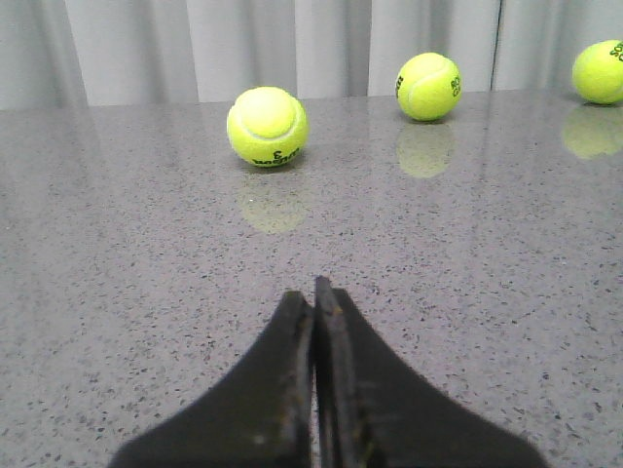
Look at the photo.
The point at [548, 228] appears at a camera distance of 11.6 inches.
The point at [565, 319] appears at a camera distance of 8.7 inches.
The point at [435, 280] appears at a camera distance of 10.0 inches.
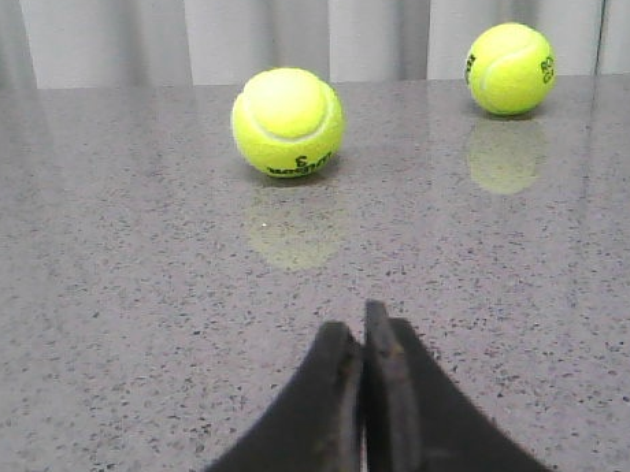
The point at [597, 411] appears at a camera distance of 8.5 inches.
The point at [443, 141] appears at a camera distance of 18.4 inches.
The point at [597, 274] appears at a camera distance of 11.5 inches.
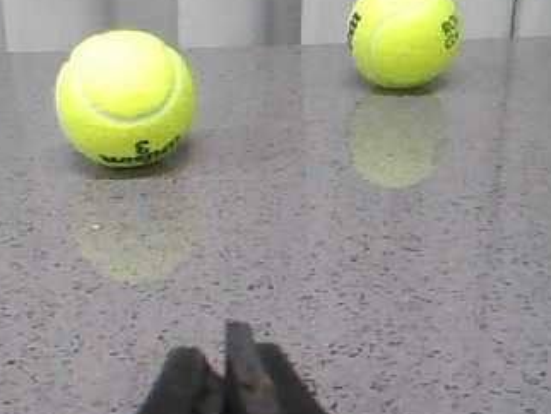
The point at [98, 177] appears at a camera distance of 16.0 inches.
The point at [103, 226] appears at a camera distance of 14.0 inches.
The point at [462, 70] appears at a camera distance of 22.3 inches.
